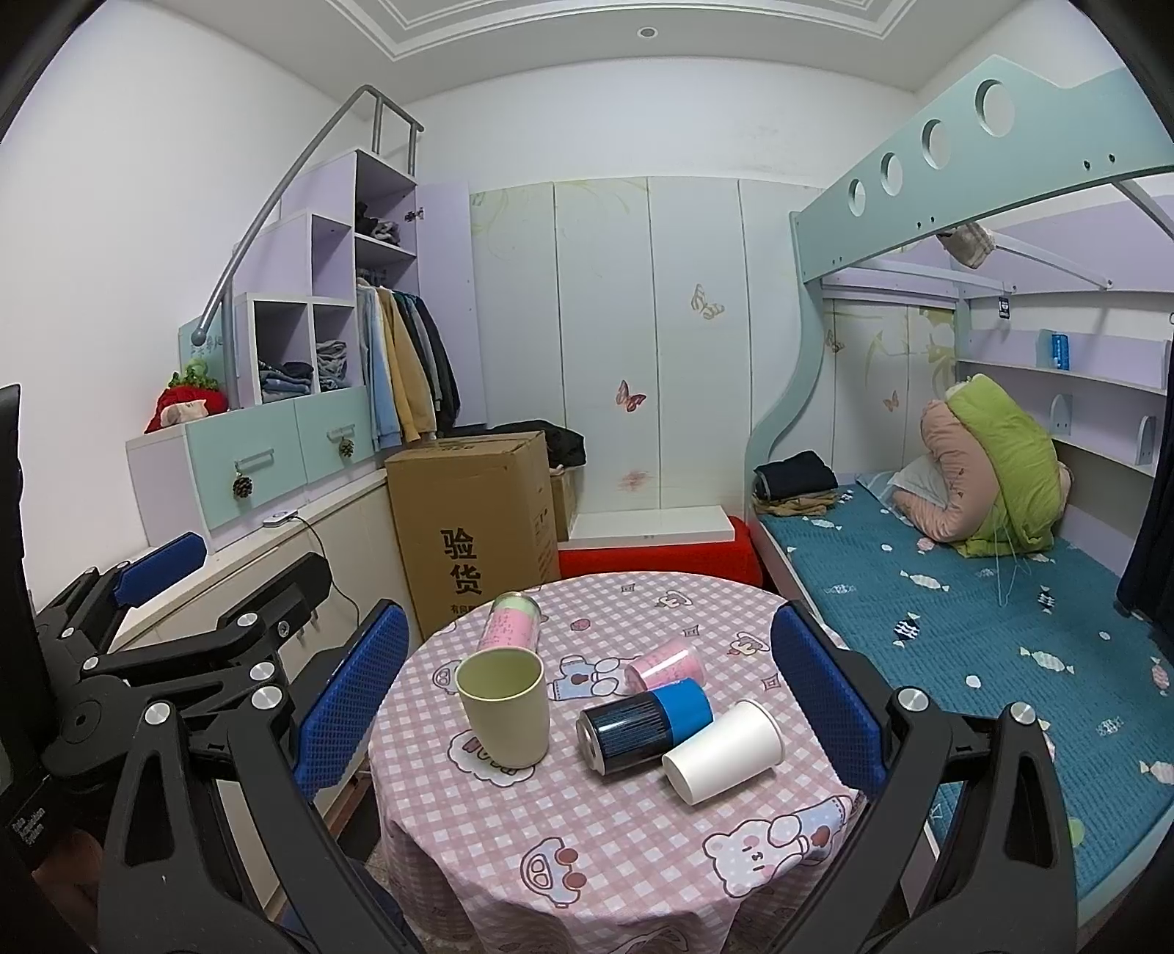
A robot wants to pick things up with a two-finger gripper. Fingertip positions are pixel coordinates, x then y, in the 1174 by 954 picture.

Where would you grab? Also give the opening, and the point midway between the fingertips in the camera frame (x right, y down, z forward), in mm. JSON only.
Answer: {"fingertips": [[694, 729], [754, 782]], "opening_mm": 81, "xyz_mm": [114, 232, 316]}

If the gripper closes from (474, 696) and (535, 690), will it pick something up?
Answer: No

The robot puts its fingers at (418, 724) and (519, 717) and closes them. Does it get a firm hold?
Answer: No

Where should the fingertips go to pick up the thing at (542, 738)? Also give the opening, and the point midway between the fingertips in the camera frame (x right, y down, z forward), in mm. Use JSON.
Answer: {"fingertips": [[456, 705], [553, 686]], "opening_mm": 90, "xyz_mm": [-72, 196, 368]}

